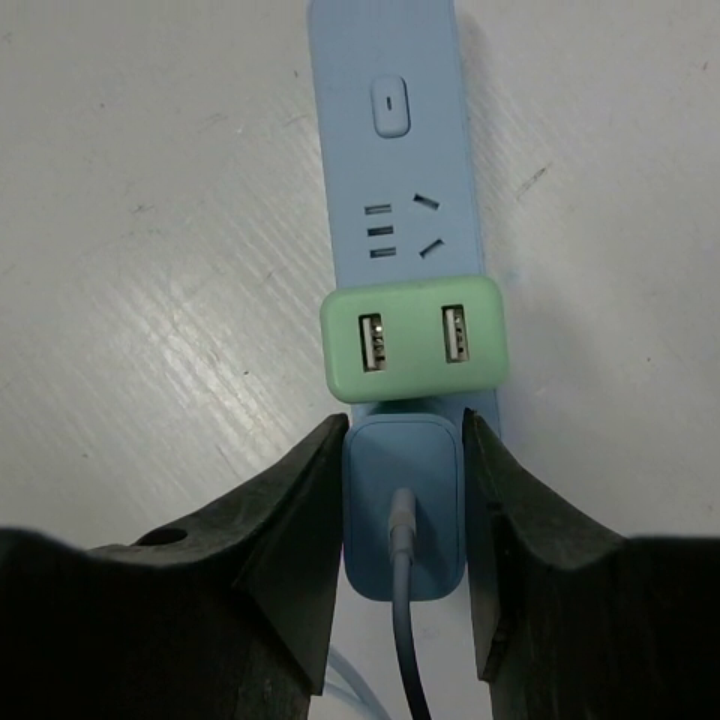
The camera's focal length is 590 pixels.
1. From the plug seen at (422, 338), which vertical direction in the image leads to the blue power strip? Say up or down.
up
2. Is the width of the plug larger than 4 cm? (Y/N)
N
